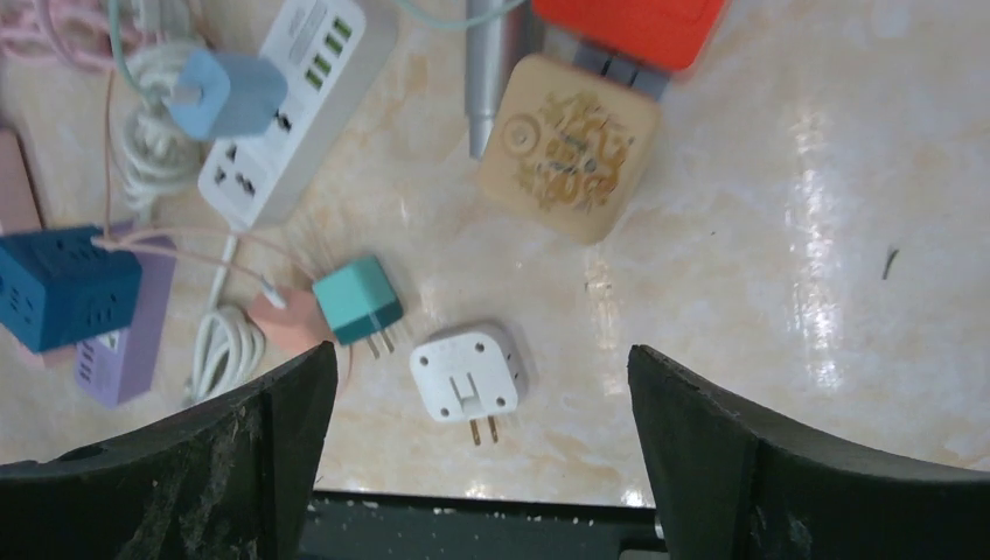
Input: If this photo were mirrored horizontally, which would appear on the left, the blue plug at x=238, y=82 or the beige cube socket?
(A) the blue plug
(B) the beige cube socket
Output: B
Input: Which side of the blue plug needs a block so the beige cube socket can't slide sideways into it, right or left, from the camera's view?
(A) left
(B) right
Output: B
